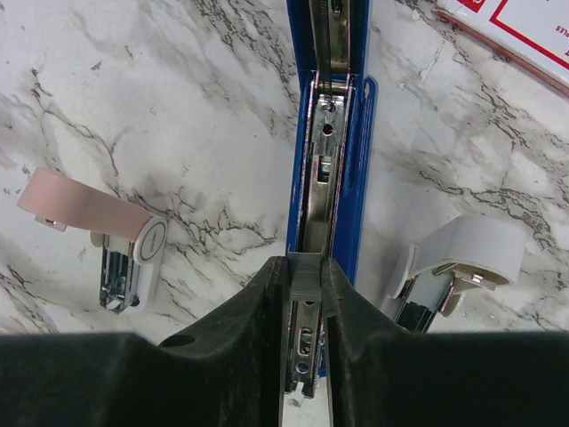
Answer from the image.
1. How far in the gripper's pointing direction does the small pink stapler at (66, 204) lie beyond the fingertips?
0.6 cm
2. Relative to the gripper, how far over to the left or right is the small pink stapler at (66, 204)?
Left: 8.1 cm
